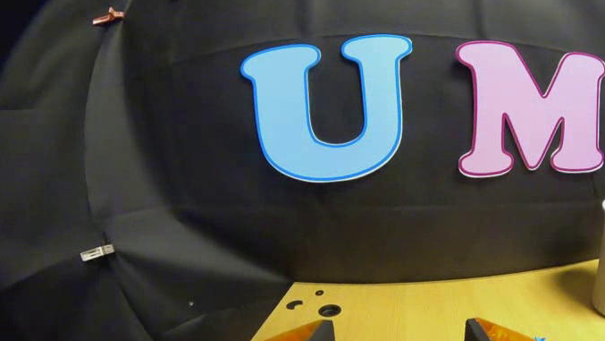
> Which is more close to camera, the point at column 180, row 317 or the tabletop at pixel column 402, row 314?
tabletop at pixel column 402, row 314
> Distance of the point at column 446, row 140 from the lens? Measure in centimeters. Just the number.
46.6
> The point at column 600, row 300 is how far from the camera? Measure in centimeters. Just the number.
25.8
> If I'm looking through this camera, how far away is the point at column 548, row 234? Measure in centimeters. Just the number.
43.1
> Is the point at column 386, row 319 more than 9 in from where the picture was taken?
Yep
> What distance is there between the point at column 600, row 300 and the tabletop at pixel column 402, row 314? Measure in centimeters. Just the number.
43.0
